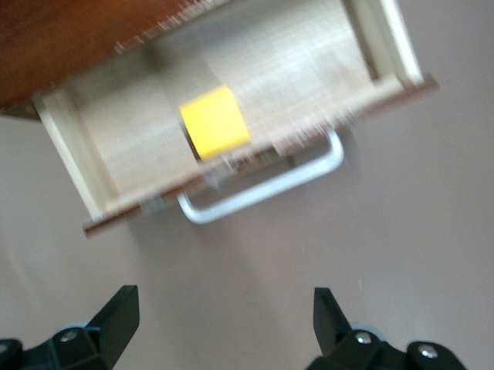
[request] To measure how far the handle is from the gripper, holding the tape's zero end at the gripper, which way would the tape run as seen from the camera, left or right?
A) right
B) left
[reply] A
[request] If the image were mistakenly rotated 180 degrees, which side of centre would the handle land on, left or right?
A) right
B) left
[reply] B
